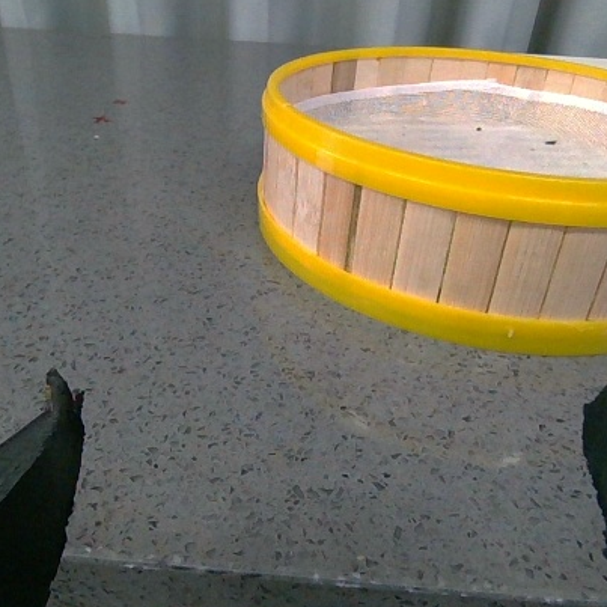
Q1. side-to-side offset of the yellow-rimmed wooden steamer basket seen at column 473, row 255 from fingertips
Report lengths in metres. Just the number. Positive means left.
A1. -0.060

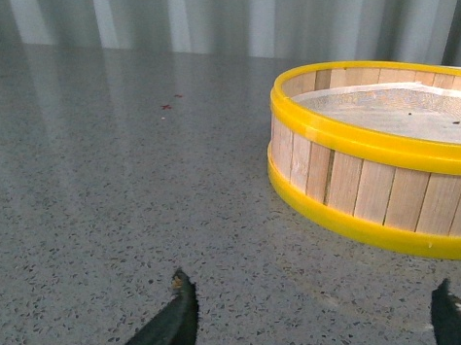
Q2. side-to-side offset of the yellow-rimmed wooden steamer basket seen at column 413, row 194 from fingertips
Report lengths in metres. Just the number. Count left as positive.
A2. -0.064

